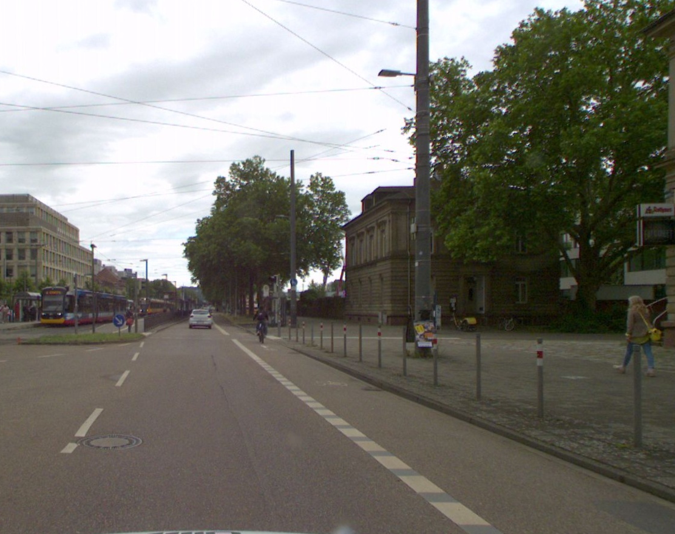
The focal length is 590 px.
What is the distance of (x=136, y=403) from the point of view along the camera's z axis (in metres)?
9.34

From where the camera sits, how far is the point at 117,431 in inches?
277

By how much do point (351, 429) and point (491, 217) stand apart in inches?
1335

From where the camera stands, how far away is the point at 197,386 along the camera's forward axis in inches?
465

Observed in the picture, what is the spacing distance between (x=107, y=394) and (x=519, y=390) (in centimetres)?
764

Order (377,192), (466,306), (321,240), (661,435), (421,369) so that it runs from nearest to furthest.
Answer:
(661,435) → (421,369) → (466,306) → (377,192) → (321,240)

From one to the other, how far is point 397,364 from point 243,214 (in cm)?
4905

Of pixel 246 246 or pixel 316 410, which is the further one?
pixel 246 246

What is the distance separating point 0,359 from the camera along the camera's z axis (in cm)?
1617

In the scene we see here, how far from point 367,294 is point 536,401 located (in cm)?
4492

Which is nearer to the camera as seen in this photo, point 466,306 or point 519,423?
point 519,423

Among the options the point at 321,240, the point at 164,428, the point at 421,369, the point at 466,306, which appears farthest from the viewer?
the point at 321,240

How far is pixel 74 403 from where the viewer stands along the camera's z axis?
8992mm

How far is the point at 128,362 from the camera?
1639cm

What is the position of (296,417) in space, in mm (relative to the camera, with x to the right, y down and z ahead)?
(-672, 2194, 8716)

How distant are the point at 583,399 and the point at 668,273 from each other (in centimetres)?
1266

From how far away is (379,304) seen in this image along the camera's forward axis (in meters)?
51.7

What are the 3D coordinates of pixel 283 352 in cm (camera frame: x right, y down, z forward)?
(-225, 319, 2251)

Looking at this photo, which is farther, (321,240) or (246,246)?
(321,240)

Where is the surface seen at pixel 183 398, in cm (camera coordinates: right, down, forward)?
(-275, 229, 997)

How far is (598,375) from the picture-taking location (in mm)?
14374

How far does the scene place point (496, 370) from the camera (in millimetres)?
15428

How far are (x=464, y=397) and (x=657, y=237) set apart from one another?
13061mm
